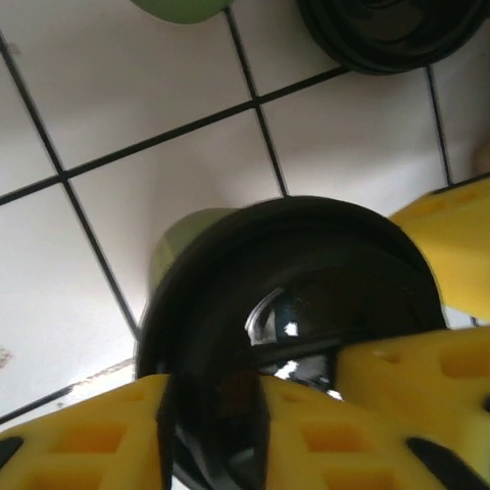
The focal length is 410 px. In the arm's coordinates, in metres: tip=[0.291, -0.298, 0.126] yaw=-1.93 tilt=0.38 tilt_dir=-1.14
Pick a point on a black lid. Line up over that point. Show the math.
Black lid: at (292, 296)
Going straight down, the gripper lands at: (214, 394)
Offset right in the picture ≈ 0.018 m
Offset up in the picture ≈ 0.022 m
Picture right, in the arm's axes = (cos(yaw), sin(yaw)) = (cos(-1.93), sin(-1.93)) = (-0.352, -0.936)
Picture up, in the arm's axes = (-sin(yaw), cos(yaw)) = (0.936, -0.352)
Move = offset right × picture right + offset up × picture up = 0.018 × (-0.352, -0.936) + 0.022 × (0.936, -0.352) = (0.014, -0.025) m
Target = tip + move = (0.291, -0.298) + (0.014, -0.025) = (0.305, -0.323) m
Distance to move = √(0.014² + (-0.025)²) = 0.029 m
Lined up to begin with (within 0.02 m)? 0.029 ≥ 0.02, so no
